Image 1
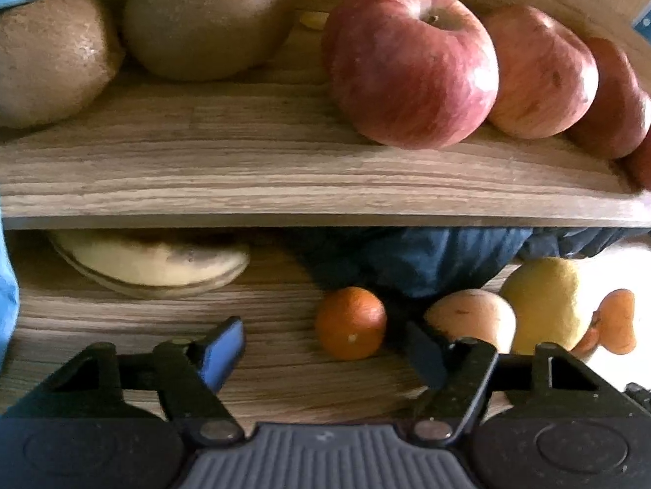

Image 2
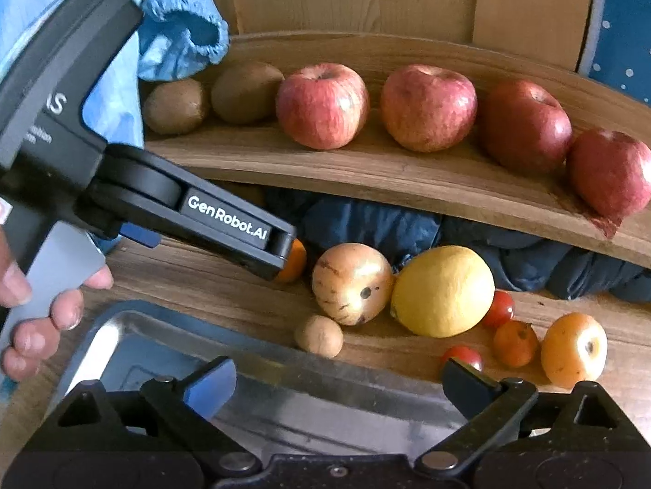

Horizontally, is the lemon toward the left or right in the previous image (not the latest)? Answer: right
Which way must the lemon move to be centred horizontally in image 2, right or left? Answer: left
